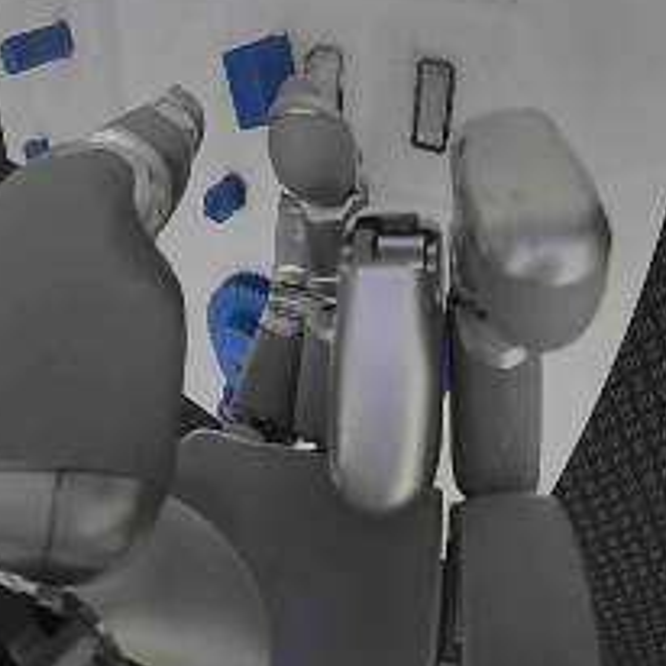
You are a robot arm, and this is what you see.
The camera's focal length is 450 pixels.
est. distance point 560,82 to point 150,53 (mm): 167
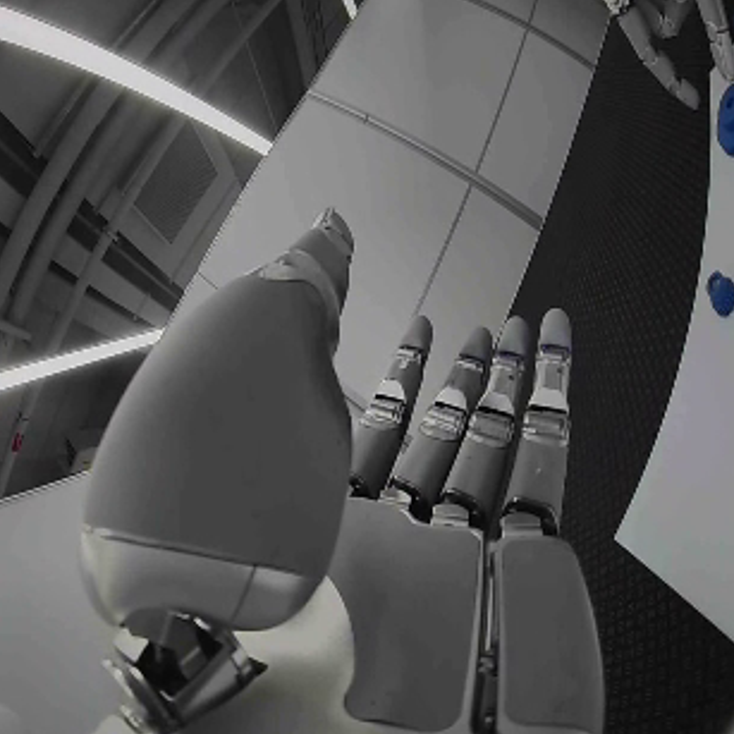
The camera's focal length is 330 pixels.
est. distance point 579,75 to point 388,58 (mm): 988
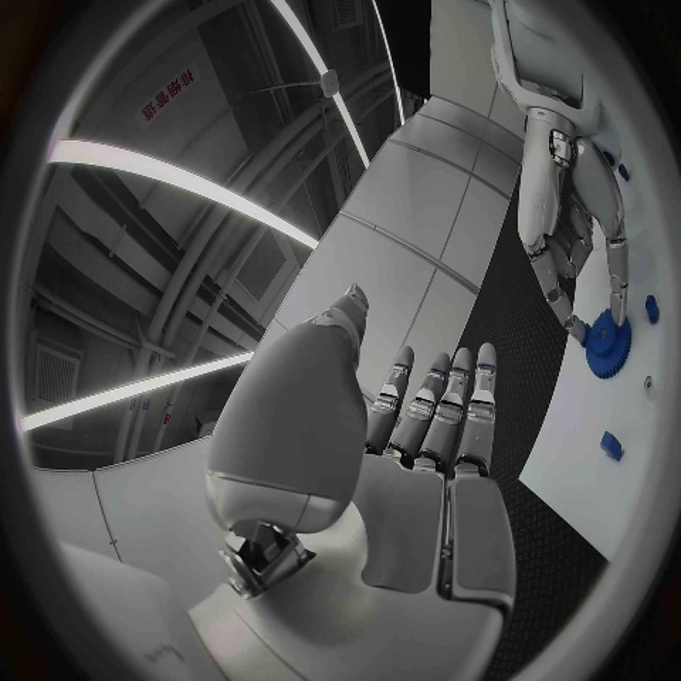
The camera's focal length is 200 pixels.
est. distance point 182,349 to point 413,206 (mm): 2957
